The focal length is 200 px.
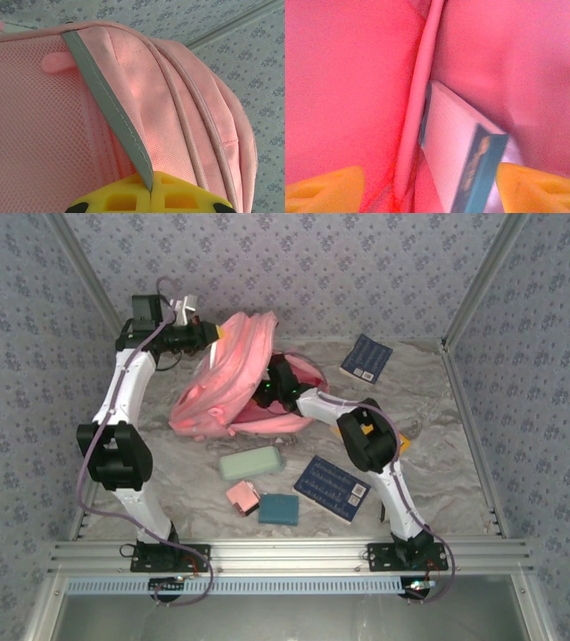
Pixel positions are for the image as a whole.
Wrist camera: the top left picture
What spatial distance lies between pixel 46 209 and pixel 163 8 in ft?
1.728

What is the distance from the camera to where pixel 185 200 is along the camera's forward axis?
72mm

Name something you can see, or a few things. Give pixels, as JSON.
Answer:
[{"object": "backpack", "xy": [185, 113]}]

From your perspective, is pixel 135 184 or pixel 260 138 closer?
pixel 135 184

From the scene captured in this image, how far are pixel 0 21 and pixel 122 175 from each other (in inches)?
16.11

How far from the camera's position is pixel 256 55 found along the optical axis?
72.0cm

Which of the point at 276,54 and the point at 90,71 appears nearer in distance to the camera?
the point at 90,71

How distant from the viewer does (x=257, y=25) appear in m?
0.705

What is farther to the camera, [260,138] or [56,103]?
[260,138]

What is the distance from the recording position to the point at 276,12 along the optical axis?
670 millimetres

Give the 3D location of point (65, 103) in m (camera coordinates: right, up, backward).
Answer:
(-0.038, 0.002, -0.098)

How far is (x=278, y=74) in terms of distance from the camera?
69.1cm

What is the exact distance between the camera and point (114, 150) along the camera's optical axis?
97 millimetres

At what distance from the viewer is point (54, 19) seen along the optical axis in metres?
0.412

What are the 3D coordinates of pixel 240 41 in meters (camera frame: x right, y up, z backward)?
(0.371, 0.245, -0.741)

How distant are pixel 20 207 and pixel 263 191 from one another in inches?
35.74

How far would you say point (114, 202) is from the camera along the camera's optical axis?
7.1cm

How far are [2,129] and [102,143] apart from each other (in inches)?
1.94
